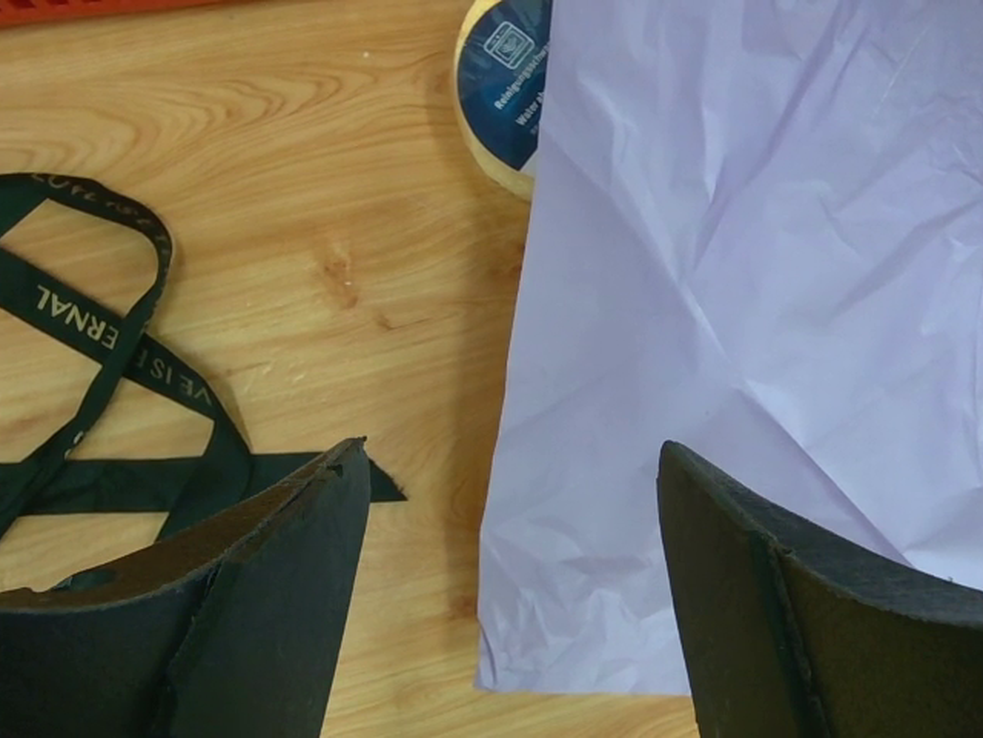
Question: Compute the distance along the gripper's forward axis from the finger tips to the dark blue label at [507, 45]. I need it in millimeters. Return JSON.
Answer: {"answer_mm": 227}

